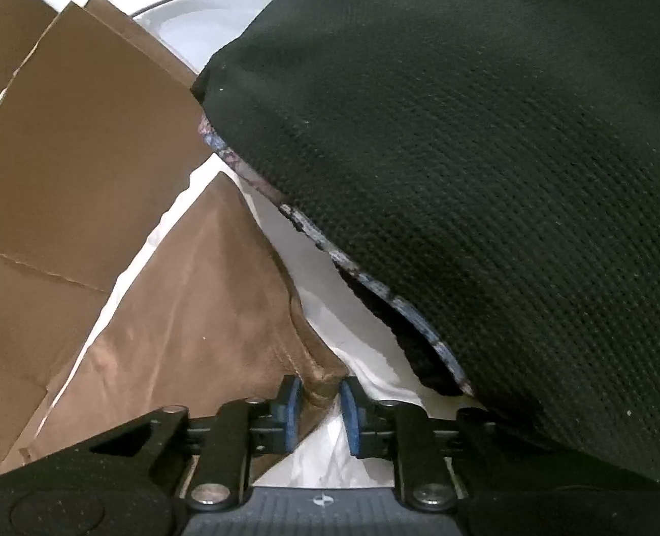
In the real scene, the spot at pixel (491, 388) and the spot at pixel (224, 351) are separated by 13.2 cm, point to point.
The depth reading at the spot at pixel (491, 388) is 8.1 cm.
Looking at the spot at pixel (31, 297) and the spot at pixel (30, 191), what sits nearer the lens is the spot at pixel (30, 191).
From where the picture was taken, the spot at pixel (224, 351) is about 17.6 cm away.
